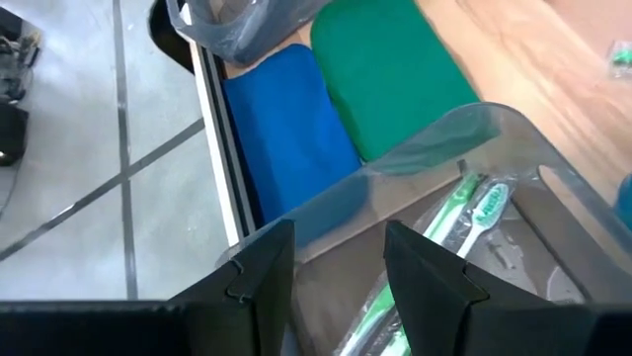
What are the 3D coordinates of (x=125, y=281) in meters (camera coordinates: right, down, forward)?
(-1.000, 0.520, 1.645)

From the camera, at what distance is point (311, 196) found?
10.94 inches

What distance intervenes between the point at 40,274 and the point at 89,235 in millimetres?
497

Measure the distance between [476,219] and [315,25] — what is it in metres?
0.249

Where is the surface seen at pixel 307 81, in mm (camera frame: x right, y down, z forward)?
(-11, -97, 314)

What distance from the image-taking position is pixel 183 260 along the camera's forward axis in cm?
150.1

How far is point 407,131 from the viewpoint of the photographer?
0.256 m

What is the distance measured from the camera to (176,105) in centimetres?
187.9

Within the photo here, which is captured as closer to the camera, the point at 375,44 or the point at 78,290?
the point at 375,44

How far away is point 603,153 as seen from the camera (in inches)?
7.77

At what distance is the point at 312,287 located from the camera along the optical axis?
256mm

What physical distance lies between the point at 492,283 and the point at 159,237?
1.792 meters

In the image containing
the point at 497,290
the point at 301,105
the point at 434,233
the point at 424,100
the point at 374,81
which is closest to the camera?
the point at 497,290

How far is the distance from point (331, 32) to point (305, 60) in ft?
0.125

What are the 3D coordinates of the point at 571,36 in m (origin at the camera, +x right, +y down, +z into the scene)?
(0.179, -0.103, 0.224)

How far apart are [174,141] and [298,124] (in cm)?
169.6

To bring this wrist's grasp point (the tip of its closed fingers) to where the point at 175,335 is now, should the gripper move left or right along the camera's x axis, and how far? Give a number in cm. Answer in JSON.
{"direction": "left", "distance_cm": 2.6}

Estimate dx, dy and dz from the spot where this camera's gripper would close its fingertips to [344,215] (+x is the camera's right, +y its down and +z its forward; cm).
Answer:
(1.1, 0.9, 15.1)

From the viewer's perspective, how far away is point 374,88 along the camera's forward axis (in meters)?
0.280

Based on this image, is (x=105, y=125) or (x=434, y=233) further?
(x=105, y=125)

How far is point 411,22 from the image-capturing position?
0.928ft

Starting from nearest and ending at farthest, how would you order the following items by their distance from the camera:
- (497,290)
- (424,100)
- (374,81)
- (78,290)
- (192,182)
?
(497,290) → (424,100) → (374,81) → (192,182) → (78,290)

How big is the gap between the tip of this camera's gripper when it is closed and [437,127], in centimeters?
9.0

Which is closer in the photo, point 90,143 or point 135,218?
point 135,218

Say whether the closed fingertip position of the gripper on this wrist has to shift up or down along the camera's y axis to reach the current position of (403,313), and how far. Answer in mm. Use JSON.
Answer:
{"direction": "down", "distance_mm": 18}

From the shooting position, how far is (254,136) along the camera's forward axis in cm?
32.3

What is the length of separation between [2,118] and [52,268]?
152.8cm
